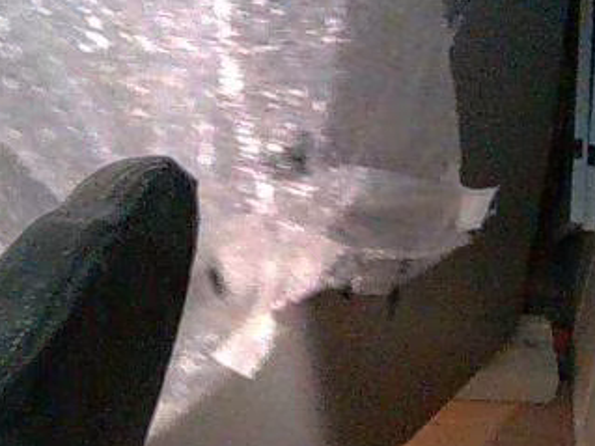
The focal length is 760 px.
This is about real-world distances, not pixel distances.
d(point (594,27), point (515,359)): 397 mm
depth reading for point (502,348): 905 mm
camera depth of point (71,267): 72 mm
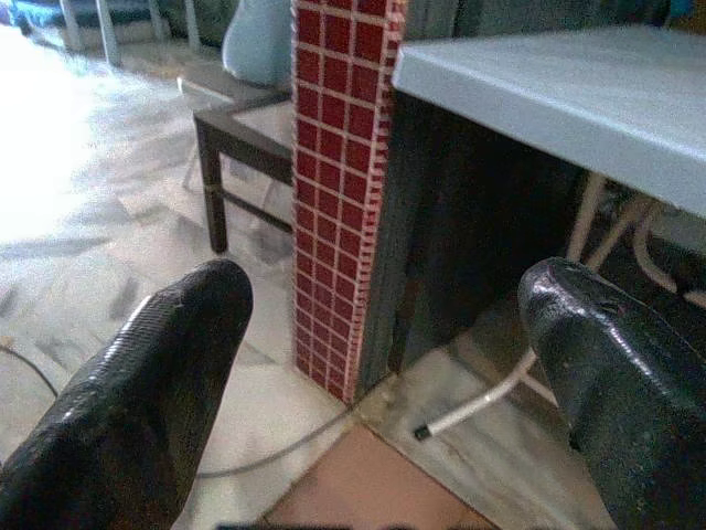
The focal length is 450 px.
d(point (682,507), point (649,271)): 840 mm
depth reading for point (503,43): 569 mm
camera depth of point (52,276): 1157 mm
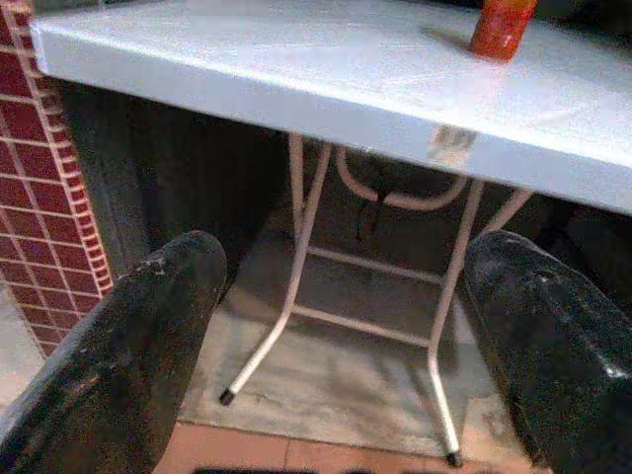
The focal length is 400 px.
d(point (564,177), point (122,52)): 395 mm
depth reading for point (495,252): 93 mm
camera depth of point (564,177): 325 mm
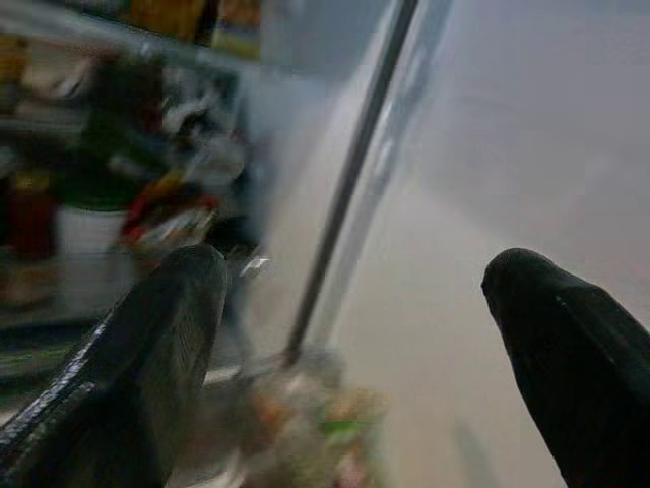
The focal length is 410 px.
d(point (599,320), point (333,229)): 395 mm
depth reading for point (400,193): 388 mm
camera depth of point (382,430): 412 mm
